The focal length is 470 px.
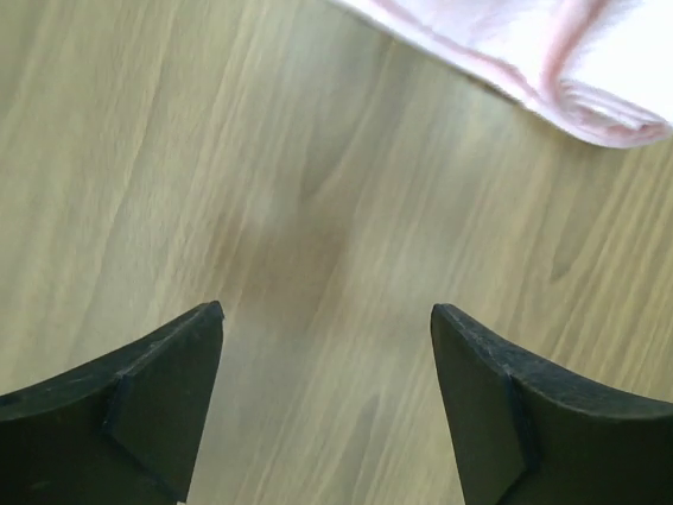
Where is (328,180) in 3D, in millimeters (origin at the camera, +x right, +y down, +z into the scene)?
(-4, -35, 226)

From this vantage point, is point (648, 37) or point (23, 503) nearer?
point (23, 503)

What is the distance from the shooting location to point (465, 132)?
228mm

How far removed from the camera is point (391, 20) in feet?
0.714

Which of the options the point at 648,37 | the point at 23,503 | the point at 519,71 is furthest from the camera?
the point at 519,71

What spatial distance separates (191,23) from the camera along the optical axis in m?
0.213

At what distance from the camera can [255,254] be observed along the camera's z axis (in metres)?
0.227

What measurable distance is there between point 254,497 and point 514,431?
0.670ft

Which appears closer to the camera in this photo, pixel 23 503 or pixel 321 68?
pixel 23 503

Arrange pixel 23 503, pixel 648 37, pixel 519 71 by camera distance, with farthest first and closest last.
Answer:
1. pixel 519 71
2. pixel 648 37
3. pixel 23 503

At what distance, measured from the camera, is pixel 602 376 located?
0.816 feet

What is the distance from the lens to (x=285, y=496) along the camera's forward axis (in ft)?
0.800

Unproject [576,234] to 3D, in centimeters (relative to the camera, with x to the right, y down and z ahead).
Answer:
(12.5, -0.9, 23.8)

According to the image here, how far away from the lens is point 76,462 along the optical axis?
71 millimetres

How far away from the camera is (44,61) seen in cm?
21.0

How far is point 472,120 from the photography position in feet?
0.746

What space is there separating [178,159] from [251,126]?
3.7 cm

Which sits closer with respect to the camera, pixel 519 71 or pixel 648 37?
pixel 648 37

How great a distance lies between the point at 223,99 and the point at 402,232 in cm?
10.6

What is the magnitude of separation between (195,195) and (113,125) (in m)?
0.048

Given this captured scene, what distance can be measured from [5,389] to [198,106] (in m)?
0.167

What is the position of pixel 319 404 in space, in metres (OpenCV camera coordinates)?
(-0.009, 0.079, 0.239)

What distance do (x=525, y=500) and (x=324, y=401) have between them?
17.1cm
